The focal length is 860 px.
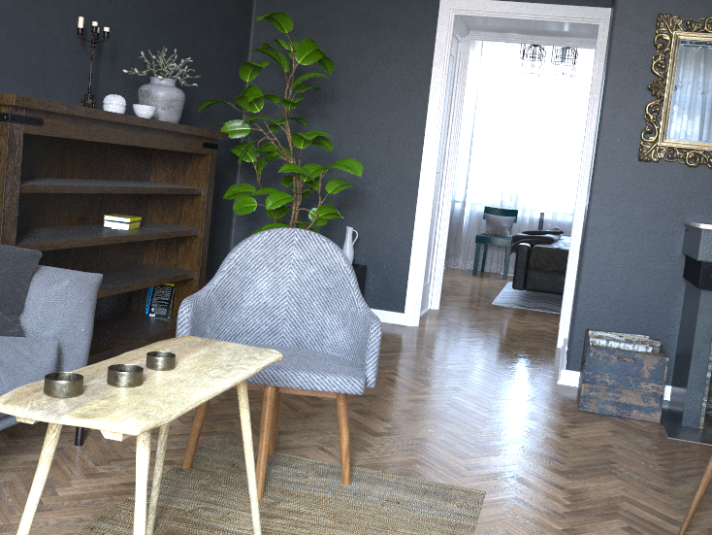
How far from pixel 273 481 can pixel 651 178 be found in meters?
2.78

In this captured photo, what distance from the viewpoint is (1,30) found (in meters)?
3.65

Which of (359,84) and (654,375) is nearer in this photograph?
(654,375)

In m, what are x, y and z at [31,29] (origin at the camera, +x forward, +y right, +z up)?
(3.84, -1.44, 1.05)

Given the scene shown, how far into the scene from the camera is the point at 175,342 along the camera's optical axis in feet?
7.31

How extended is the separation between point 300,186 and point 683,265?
2231mm

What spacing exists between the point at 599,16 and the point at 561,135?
4.62 meters

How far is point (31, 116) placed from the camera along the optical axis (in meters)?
3.24

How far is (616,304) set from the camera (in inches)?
183

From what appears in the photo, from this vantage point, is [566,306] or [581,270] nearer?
[581,270]

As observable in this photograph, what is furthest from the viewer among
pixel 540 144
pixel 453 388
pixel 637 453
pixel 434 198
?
pixel 540 144

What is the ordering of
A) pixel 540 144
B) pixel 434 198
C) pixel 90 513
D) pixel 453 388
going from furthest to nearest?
pixel 540 144
pixel 434 198
pixel 453 388
pixel 90 513

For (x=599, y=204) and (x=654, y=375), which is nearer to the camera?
(x=654, y=375)

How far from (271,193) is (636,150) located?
2.09m

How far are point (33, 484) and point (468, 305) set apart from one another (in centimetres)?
592

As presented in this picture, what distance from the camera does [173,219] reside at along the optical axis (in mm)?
4961

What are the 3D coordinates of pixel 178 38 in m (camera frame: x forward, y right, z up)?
(5.16, -1.06, 1.37)

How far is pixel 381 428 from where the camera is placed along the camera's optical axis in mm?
3541

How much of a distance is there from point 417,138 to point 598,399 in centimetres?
252

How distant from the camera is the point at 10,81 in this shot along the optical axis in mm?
3748

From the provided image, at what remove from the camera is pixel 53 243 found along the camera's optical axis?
11.6 feet

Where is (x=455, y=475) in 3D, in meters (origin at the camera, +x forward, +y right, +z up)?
(3.07, 0.36, -0.74)

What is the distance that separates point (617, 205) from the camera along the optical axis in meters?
4.59
